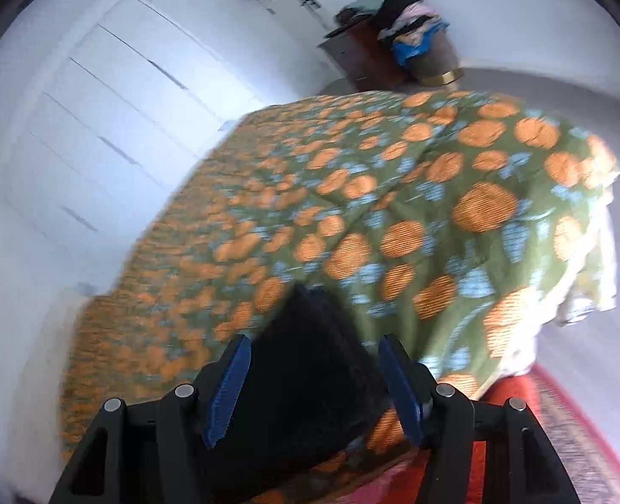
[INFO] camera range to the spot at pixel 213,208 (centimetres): 66.6
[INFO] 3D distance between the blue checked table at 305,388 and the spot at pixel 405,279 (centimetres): Can't see any blue checked table
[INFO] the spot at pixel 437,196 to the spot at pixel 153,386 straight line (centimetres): 53.3
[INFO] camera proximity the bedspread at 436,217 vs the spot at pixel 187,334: bedspread at 436,217
